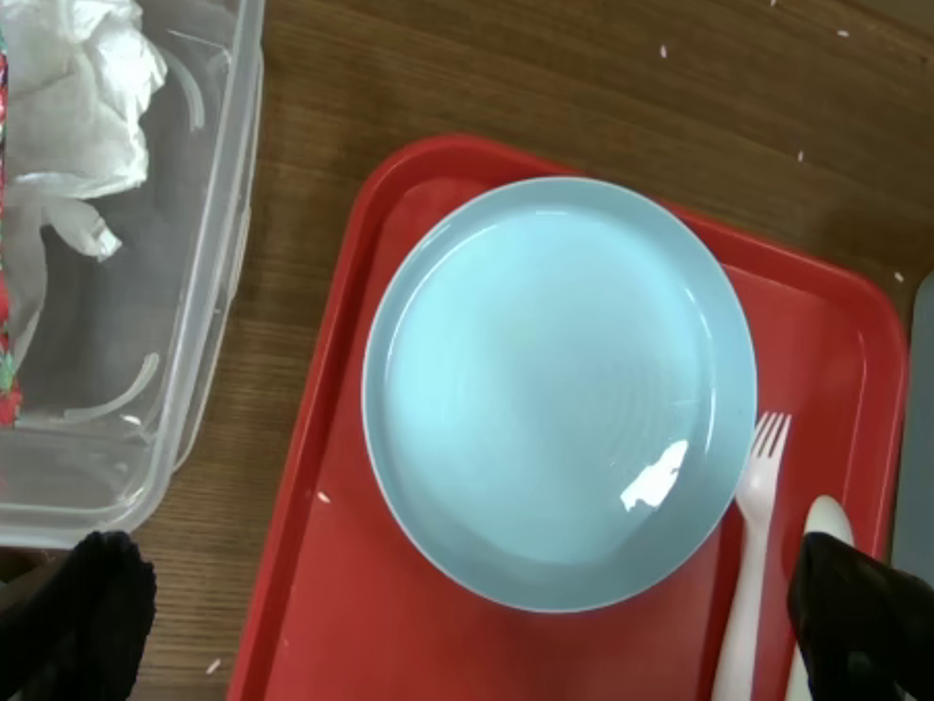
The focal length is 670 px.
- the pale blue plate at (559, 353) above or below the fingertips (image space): above
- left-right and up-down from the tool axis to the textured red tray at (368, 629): left: 4.2 centimetres, down: 16.0 centimetres
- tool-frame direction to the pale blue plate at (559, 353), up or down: down
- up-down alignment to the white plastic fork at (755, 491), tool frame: down: 14.2 centimetres
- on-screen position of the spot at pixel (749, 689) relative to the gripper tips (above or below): below
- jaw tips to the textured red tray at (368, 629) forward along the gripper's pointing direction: 12.3 centimetres
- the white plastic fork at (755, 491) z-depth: 32.7 centimetres
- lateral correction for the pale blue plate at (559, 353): right: 4.0 centimetres
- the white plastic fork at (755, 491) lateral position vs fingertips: right: 14.0 centimetres
